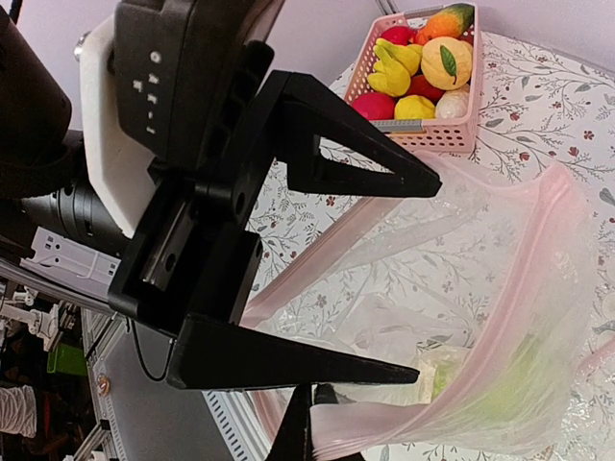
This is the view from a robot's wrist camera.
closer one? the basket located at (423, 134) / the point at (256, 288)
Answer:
the basket located at (423, 134)
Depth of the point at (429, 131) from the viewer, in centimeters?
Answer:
40.8 centimeters
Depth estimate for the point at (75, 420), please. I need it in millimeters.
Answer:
2076 millimeters
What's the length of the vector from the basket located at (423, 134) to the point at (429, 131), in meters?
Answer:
0.013 meters
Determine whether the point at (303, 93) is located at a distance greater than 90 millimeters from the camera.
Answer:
yes
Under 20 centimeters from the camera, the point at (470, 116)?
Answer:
no
